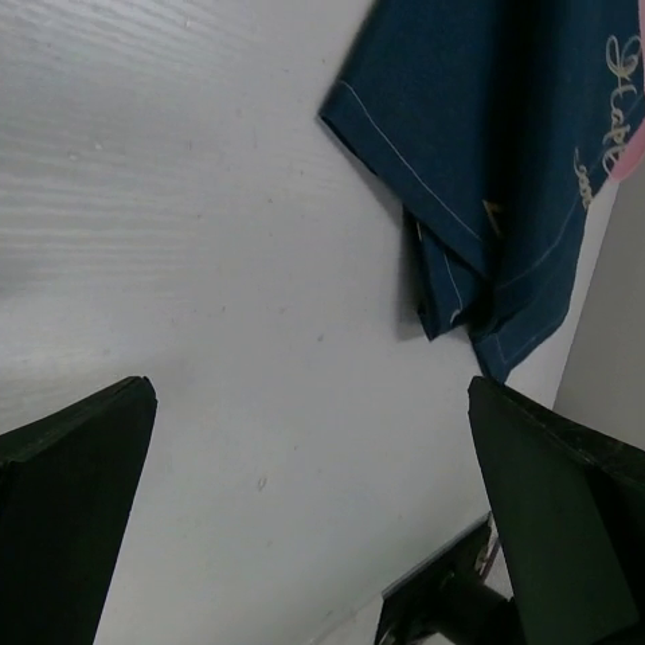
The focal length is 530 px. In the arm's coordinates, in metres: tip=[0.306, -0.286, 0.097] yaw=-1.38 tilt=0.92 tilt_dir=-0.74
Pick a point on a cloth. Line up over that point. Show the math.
Cloth: at (495, 110)
Where the gripper would land: (163, 318)
Offset right in the picture ≈ 0.218 m
Offset up in the picture ≈ 0.072 m
Picture right, in the arm's axes = (cos(yaw), sin(yaw)) = (cos(-1.38), sin(-1.38)) = (0.190, -0.982)
Picture up, in the arm's axes = (-sin(yaw), cos(yaw)) = (0.982, 0.190)
Move = offset right * picture right + offset up * picture up = 0.218 * (0.190, -0.982) + 0.072 * (0.982, 0.190) = (0.112, -0.200) m
Goal = tip + move = (0.306, -0.286) + (0.112, -0.200) = (0.418, -0.486) m
Length of the move = sqrt(0.112^2 + (-0.200)^2) = 0.229 m
Lined up before the move (within 0.02 m)? 0.229 >= 0.02, so no
